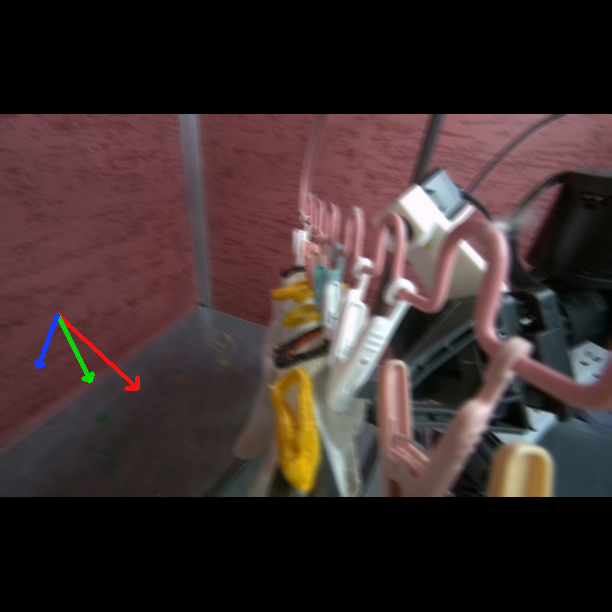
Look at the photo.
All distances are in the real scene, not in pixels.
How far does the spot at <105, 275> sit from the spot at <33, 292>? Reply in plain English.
Estimated: 120 millimetres.

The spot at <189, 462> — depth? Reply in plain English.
429 millimetres, roughly.

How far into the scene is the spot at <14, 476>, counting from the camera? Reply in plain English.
About 378 millimetres.

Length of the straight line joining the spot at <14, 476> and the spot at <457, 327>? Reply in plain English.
approx 639 millimetres

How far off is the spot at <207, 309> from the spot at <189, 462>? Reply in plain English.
~459 millimetres

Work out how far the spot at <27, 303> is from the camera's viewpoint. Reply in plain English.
Somewhere near 400 millimetres.

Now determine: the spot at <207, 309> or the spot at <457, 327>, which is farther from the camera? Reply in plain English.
The spot at <207, 309>, it's more distant.

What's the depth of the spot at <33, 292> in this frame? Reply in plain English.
Close to 404 millimetres.

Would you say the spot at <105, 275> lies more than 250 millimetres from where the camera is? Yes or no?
Yes

